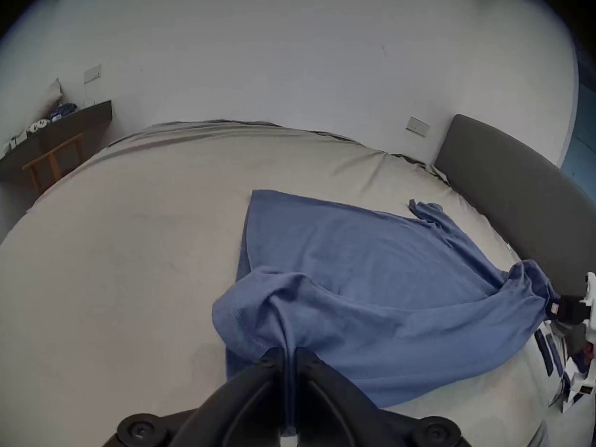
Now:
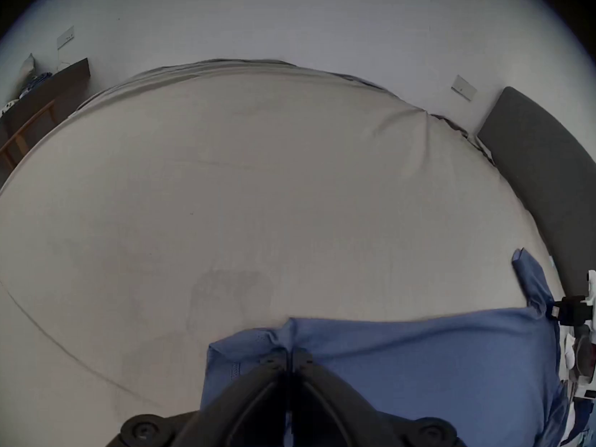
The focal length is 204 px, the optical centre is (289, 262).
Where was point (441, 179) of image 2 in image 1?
[382, 196]
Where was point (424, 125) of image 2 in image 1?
[379, 164]
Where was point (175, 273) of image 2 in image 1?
[239, 231]
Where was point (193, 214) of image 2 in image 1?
[243, 212]
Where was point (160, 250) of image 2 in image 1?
[229, 224]
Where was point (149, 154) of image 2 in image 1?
[205, 185]
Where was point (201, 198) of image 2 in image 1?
[245, 206]
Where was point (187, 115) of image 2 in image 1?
[219, 165]
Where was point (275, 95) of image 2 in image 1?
[271, 153]
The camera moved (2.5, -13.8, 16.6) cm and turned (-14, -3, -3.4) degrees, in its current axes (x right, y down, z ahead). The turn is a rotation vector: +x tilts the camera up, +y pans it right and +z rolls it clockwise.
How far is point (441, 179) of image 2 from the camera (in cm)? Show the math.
Same point in image 1: (382, 196)
Lens distortion: too large to triangulate
Estimated depth ~ 28.7 cm
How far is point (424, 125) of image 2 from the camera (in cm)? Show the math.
Same point in image 1: (379, 164)
Lens distortion: too large to triangulate
Estimated depth ~ 48.2 cm
